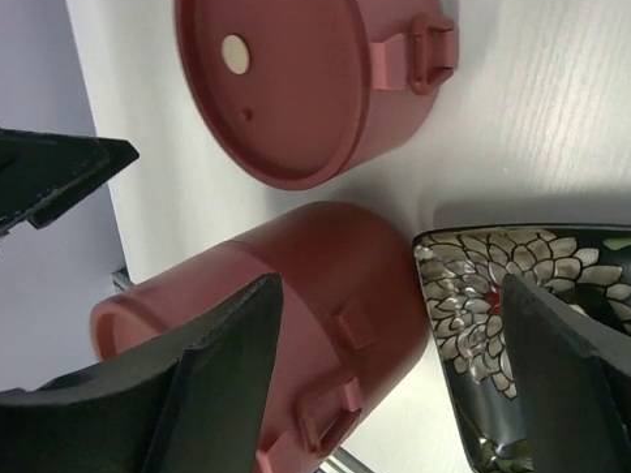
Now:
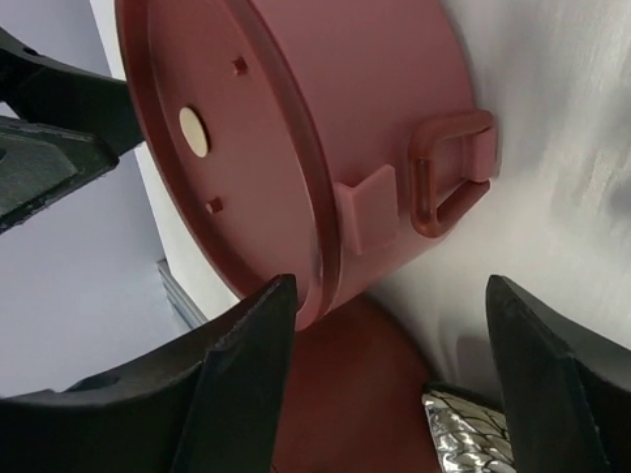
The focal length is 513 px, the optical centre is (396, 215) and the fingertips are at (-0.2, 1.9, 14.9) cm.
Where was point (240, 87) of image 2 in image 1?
[292, 2]
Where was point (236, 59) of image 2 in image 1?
out of view
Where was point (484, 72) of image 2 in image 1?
out of view
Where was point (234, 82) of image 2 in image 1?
out of view
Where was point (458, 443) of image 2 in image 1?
[441, 290]
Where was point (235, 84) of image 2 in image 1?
[287, 0]
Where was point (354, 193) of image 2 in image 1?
[384, 44]
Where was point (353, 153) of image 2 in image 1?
[380, 24]
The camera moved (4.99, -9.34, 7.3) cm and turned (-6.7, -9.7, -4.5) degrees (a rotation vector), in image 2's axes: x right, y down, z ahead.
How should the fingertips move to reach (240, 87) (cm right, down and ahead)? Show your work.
In image 1: (292, 2)
Lens distortion: small
Without the rotation = (292, 2) rotated by (6.7, 9.7, 4.5) degrees = (397, -72)
Shift in y = -72 - 87 = -159 px
Pixels from centre = -72 - 215 = -287 px
Depth = (focal length * move down - pixels from centre * move ahead) / shift = (513 * (-9.34) - (-287) * 7.3) / (-159) = (-4791.42 - (-2095.1)) / (-159) = -2696.32 / (-159) = 17.0 cm
Right of the camera = (x - centre x) * depth / focal length = (240 - 396) * 17.0 / 513 = -5.2 cm
Down from the camera = (y - centre y) * depth / focal length = (87 - 215) * 17.0 / 513 = -4.2 cm
From the fingertips = (right, down, depth) - fingertips = (-5.2, -4.2, 17.0) - (-0.2, 1.9, 14.9) = (-5.0, -6.1, 2.1) cm
Between the fingers? no
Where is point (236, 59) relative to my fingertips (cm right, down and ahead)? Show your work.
In image 1: out of view, so can't triangulate
Estimated depth ~ 15.7 cm
Right of the camera = (x - centre x) * depth / focal length = (236 - 396) * 15.7 / 513 = -4.9 cm
Down from the camera = (y - centre y) * depth / focal length = (59 - 215) * 15.7 / 513 = -4.8 cm
From the fingertips = (right, down, depth) - fingertips = (-4.9, -4.8, 15.7) - (-0.2, 1.9, 14.9) = (-4.7, -6.7, 0.8) cm
Between the fingers? no
